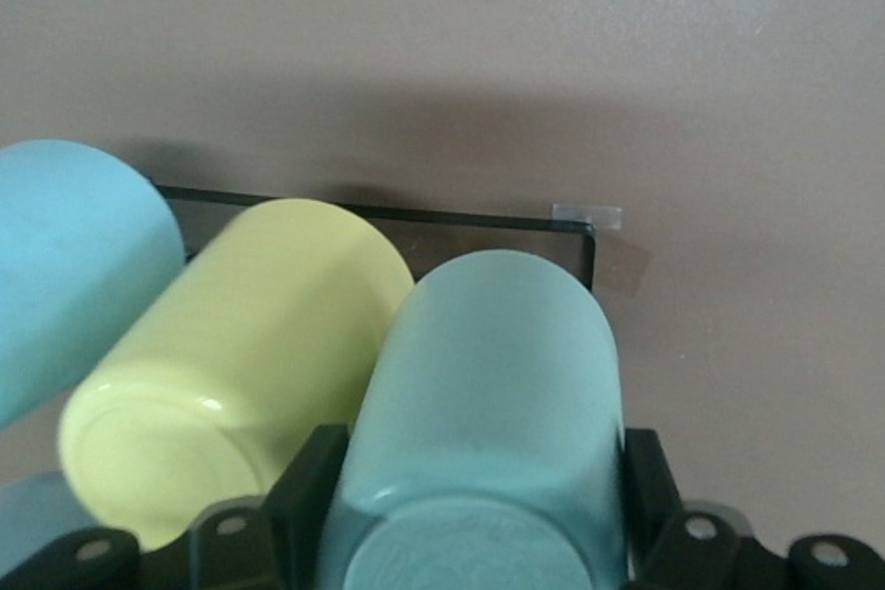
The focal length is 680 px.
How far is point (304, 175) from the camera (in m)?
0.30
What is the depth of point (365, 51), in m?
0.28
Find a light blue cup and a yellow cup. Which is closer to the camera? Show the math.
Light blue cup: at (479, 517), depth ≈ 11.6 cm
Yellow cup: at (253, 351), depth ≈ 15.8 cm
Comparison: 11.6 < 15.8
Answer: light blue cup
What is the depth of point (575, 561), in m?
0.12
